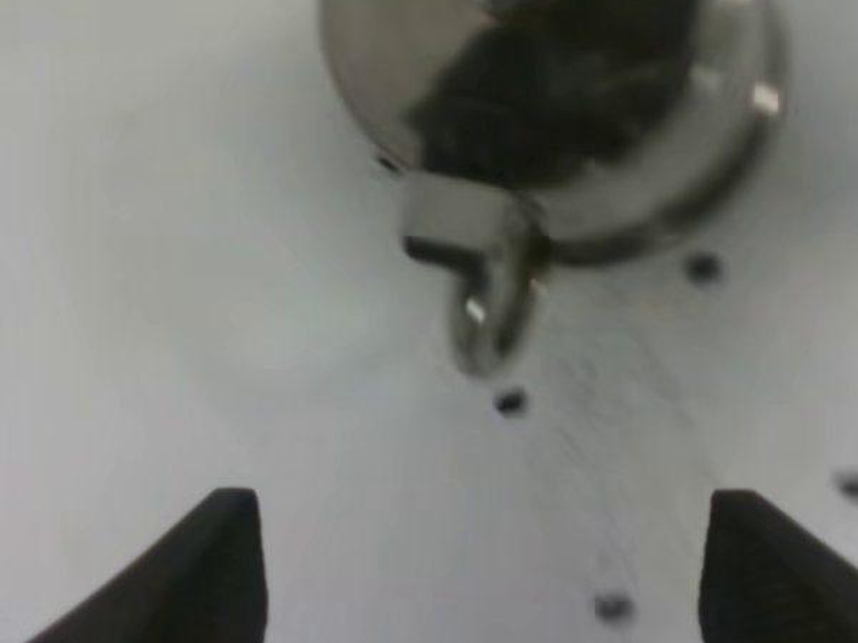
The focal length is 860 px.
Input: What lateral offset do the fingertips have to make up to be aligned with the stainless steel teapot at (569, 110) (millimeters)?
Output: right: 16 millimeters
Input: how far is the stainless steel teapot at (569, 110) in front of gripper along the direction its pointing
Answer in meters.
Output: 0.058 meters
